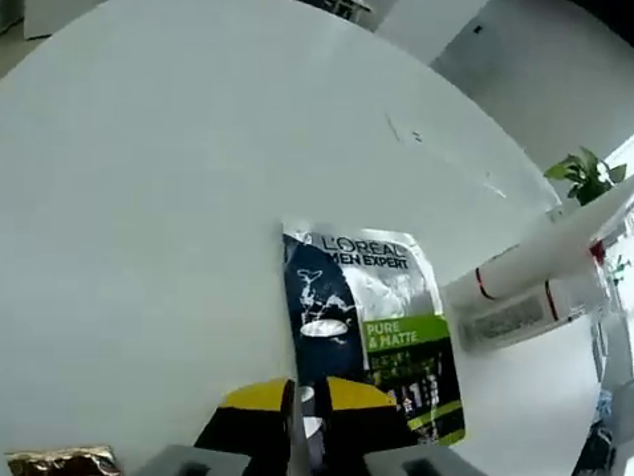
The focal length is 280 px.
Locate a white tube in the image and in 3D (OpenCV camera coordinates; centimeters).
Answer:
(536, 268), at (14.1, 1.7, 13.8)

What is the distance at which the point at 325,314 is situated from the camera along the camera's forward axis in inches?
5.62

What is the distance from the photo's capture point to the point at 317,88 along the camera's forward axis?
0.286 m

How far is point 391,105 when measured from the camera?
1.190ft

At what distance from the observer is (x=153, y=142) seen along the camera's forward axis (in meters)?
0.154

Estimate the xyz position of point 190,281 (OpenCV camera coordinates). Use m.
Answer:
(-0.062, 0.021, 0.126)

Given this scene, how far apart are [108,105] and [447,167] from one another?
38.5cm

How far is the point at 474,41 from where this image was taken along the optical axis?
2.166 metres

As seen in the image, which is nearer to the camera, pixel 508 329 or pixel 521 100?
pixel 508 329

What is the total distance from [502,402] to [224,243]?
27.6 centimetres

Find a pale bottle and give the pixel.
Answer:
[516,316]

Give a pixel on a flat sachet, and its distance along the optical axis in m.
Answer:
(368, 332), 0.146 m

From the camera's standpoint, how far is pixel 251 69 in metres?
0.250

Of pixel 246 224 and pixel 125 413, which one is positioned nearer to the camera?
pixel 125 413

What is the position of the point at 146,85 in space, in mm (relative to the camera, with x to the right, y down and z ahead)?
(-139, -130, 176)

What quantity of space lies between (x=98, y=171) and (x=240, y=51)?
229 millimetres

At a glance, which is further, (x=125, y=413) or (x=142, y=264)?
(x=142, y=264)

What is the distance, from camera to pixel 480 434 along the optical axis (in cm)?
16.0

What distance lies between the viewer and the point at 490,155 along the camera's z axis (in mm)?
540
